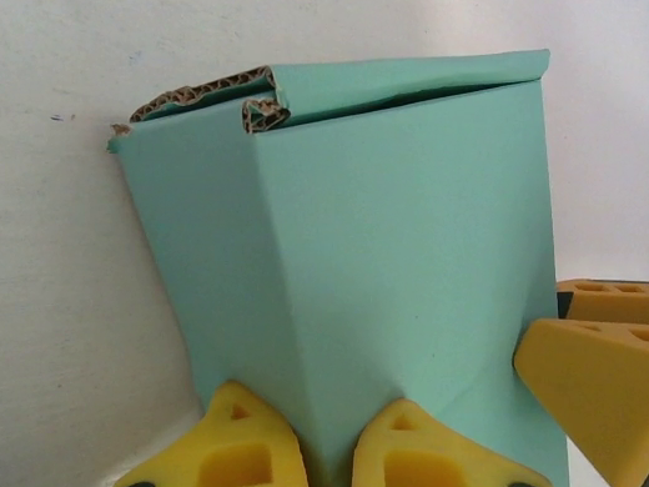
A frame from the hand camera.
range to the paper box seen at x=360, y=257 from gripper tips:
37 mm
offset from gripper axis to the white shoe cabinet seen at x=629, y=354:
not in the image
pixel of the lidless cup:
no lidless cup in this image
